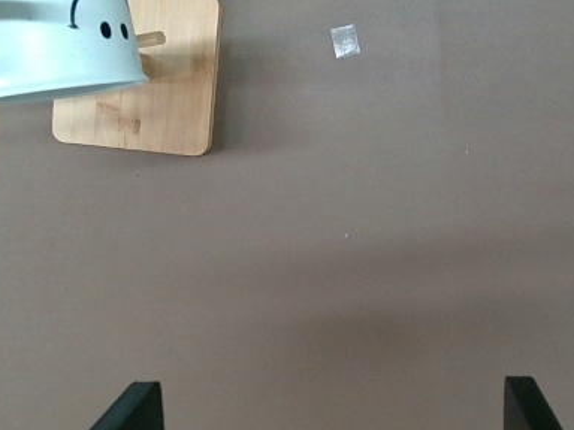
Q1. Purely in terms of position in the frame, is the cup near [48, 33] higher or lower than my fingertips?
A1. higher

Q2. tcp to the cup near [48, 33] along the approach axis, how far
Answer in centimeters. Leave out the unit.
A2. 14.4

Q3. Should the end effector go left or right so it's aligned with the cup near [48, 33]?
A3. left

